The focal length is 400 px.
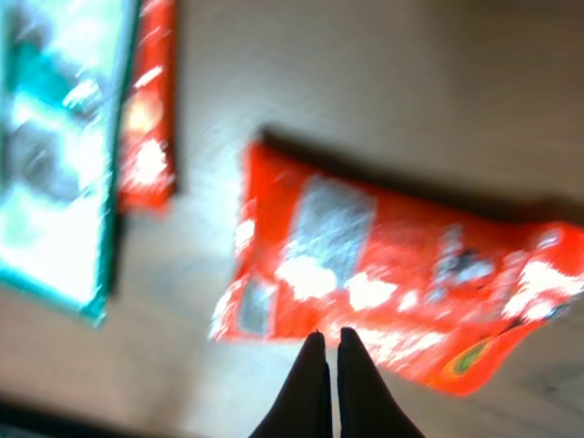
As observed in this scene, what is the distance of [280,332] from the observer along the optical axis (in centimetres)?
20.0

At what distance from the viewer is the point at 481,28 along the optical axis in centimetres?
14.6

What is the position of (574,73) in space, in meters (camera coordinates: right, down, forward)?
(0.112, -0.058, 0.147)

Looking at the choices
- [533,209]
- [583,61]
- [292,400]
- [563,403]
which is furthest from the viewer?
[563,403]

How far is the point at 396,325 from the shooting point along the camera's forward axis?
0.596 feet

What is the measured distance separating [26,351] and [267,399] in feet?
0.573

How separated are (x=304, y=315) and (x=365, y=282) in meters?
0.037

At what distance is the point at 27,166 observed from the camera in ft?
0.642

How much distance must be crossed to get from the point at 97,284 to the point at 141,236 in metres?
0.036

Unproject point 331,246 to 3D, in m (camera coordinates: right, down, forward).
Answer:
(0.018, 0.012, 0.173)

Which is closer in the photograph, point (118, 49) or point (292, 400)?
point (292, 400)

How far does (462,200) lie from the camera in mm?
180

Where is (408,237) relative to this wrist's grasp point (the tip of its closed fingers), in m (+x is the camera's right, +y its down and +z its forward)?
(0.042, -0.026, 0.070)

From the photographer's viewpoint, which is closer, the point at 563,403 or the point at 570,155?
the point at 570,155

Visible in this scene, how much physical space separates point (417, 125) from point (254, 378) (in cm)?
19.3

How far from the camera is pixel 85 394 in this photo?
12.06 inches

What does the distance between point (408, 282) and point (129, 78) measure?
5.76 inches

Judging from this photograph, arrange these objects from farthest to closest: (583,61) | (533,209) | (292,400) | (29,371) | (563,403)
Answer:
(29,371), (563,403), (533,209), (583,61), (292,400)

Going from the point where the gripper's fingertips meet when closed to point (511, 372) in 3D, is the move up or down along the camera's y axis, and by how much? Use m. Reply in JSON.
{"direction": "down", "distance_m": 0.057}

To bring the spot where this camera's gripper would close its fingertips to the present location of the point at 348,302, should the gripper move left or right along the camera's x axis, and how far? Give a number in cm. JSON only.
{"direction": "right", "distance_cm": 1.9}

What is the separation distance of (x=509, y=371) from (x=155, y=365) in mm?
228

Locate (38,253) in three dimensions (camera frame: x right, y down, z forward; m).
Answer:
(-0.136, 0.019, 0.223)

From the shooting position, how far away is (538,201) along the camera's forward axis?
0.568ft

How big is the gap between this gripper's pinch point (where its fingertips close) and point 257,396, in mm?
201

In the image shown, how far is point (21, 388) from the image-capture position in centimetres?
31.7

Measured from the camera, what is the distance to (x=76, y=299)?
0.235 m
